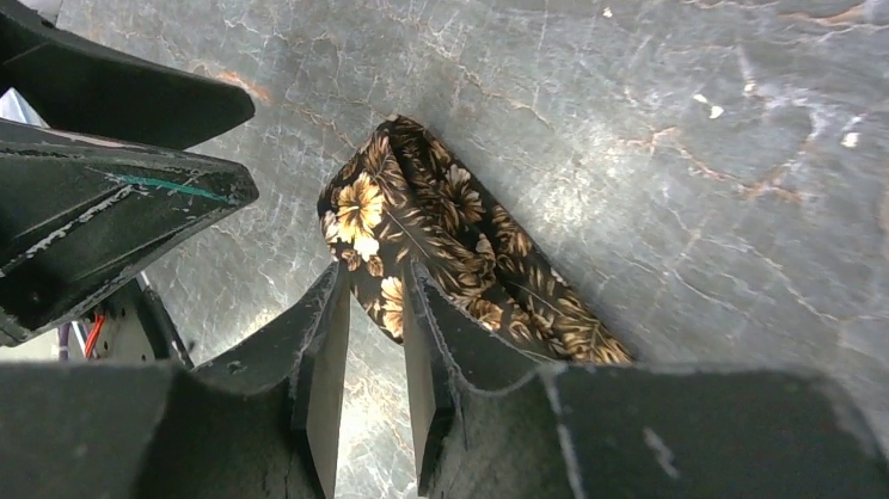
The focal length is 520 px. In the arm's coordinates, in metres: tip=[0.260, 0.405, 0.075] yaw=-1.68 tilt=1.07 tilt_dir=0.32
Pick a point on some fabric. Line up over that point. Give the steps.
Fabric: pixel (409, 209)
Where the gripper would land: (477, 260)
Gap right in the picture: about -0.005 m
Gap up in the picture: about 0.019 m
Picture right, in the arm's axes = (cos(yaw), sin(yaw)) = (cos(-1.68), sin(-1.68)) = (-0.109, -0.994)
Picture up, in the arm's axes = (-sin(yaw), cos(yaw)) = (0.994, -0.109)
Move = gap right * picture right + gap up * picture up = -0.005 * (-0.109, -0.994) + 0.019 * (0.994, -0.109) = (0.019, 0.003) m
Target = tip + move = (0.260, 0.405) + (0.019, 0.003) = (0.279, 0.408) m
Distance to move = sqrt(0.019^2 + 0.003^2) = 0.019 m
Already lined up (within 0.02 m)? 0.019 < 0.02, so yes
